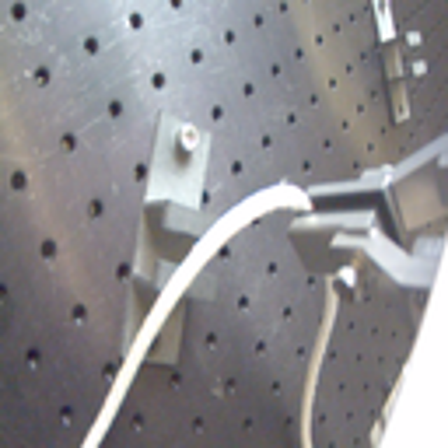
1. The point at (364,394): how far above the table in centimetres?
0.0 cm
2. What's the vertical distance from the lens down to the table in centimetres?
15.9 cm
